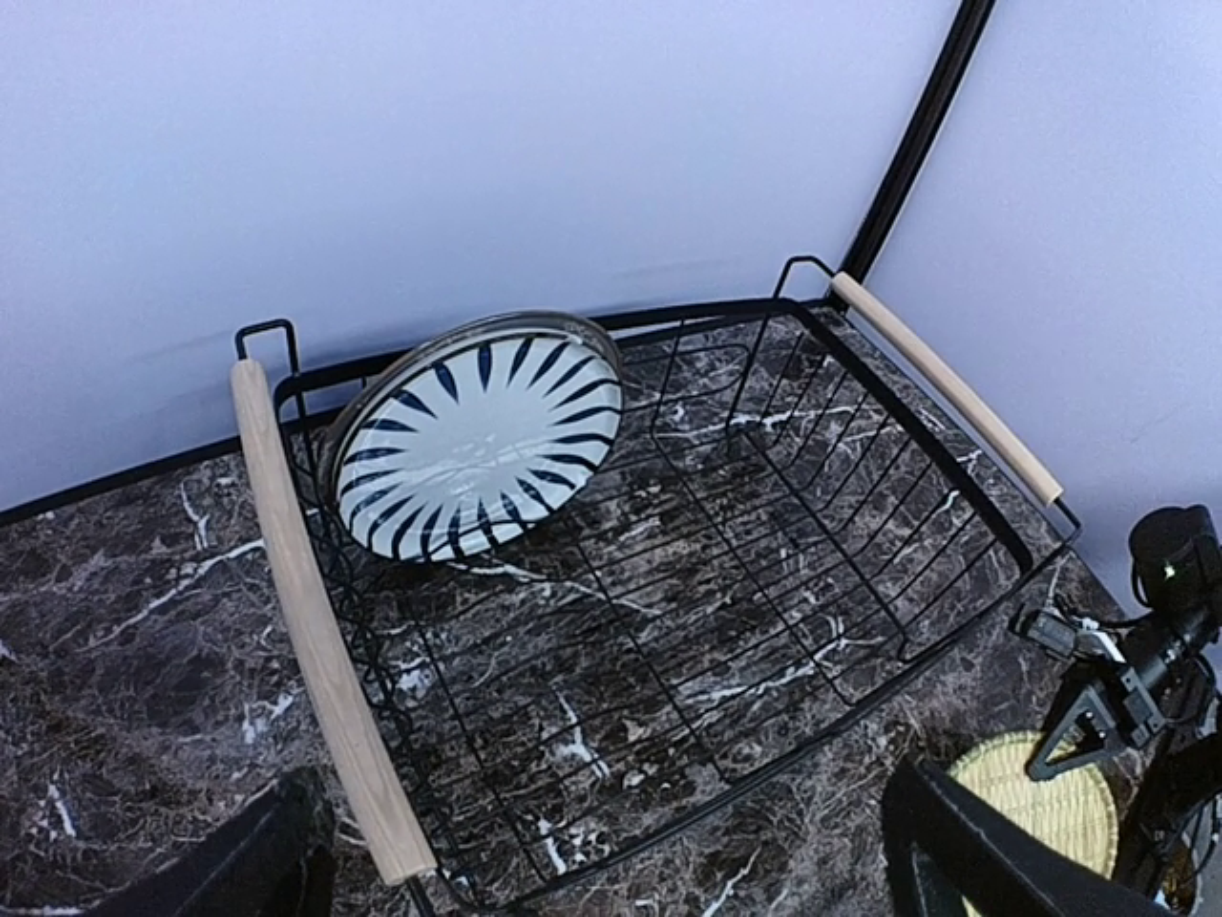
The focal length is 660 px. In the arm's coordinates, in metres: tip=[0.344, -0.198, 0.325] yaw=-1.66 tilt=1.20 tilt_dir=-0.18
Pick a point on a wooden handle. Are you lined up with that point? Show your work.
Wooden handle: pixel (384, 812)
Going straight down, the gripper lands: below the image
Offset right in the image ≈ -0.045 m
Offset up in the image ≈ 0.019 m
Image right, in the arm's axes = (cos(yaw), sin(yaw)) = (cos(-1.66), sin(-1.66)) = (-0.089, -0.996)
Image up, in the arm's axes = (-sin(yaw), cos(yaw)) = (0.996, -0.089)
Move = offset right × image right + offset up × image up = -0.045 × (-0.089, -0.996) + 0.019 × (0.996, -0.089) = (0.023, 0.043) m
Target = tip + move = (0.344, -0.198) + (0.023, 0.043) = (0.367, -0.155) m
Distance to move = √(0.023² + 0.043²) = 0.049 m
Lined up (within 0.02 m)? 0.049 ≥ 0.02, so no
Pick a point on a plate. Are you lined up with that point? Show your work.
Plate: pixel (489, 425)
Going straight down, the gripper lands: below the image
Offset right in the image ≈ -0.028 m
Offset up in the image ≈ 0.274 m
Image right, in the arm's axes = (cos(yaw), sin(yaw)) = (cos(-1.66), sin(-1.66)) = (-0.089, -0.996)
Image up, in the arm's axes = (-sin(yaw), cos(yaw)) = (0.996, -0.089)
Move = offset right × image right + offset up × image up = -0.028 × (-0.089, -0.996) + 0.274 × (0.996, -0.089) = (0.275, 0.004) m
Target = tip + move = (0.344, -0.198) + (0.275, 0.004) = (0.619, -0.194) m
Distance to move = √(0.275² + 0.004²) = 0.275 m
Lined up (within 0.02 m)? 0.275 ≥ 0.02, so no
